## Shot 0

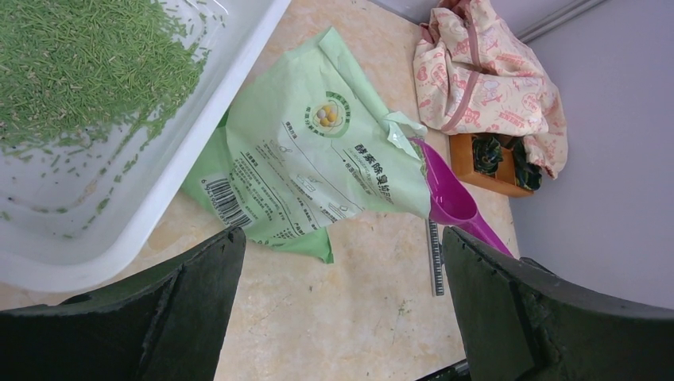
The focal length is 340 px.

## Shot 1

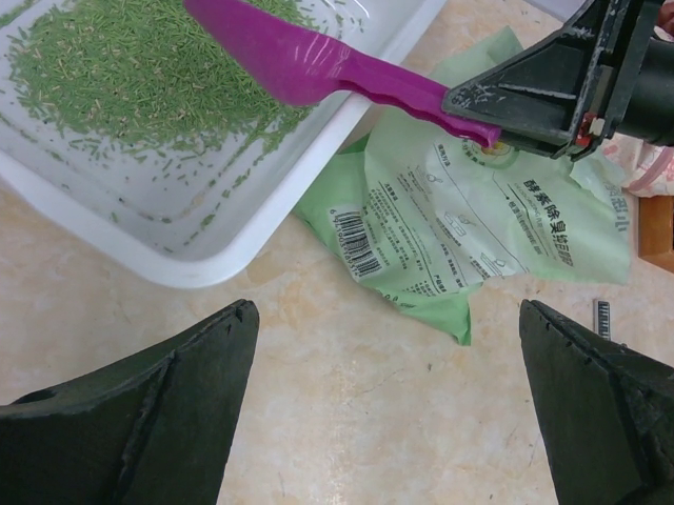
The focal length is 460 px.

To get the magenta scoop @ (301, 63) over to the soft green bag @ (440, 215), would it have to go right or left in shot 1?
Right
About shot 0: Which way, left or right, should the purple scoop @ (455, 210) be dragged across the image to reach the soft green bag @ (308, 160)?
Left
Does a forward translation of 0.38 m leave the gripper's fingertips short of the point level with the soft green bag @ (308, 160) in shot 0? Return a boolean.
False
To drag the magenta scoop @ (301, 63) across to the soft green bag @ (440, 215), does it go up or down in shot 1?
Down
